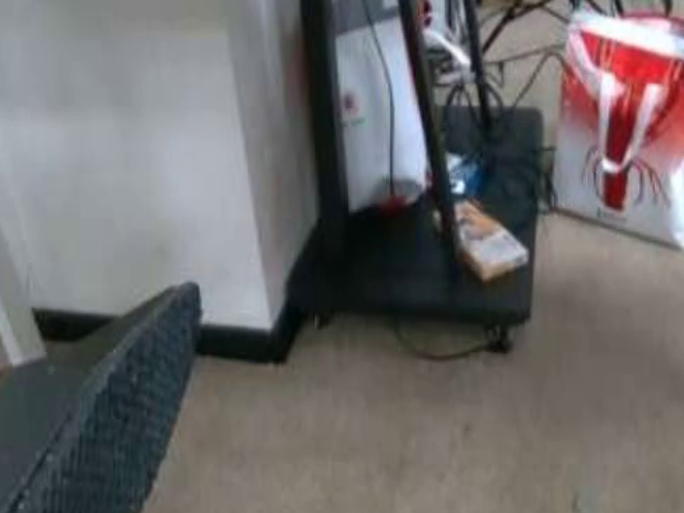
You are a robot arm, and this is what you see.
- Looking at this photo, would you say the spot at pixel 390,509 is nearer to the camera than the spot at pixel 634,201? Yes or no?
= yes
- From this vantage point, how far off is the spot at pixel 2,491 in cm? Just the number.
= 7.5
- In this image, is the spot at pixel 311,461 over 120 centimetres away from the camera? Yes or no?
= no
- At what distance from the camera does the spot at pixel 397,148 appear in cm? Just the number.
= 117.5
- Tell me the distance from the camera to the spot at pixel 101,165. Measure in cm. Just the number.
= 107.8
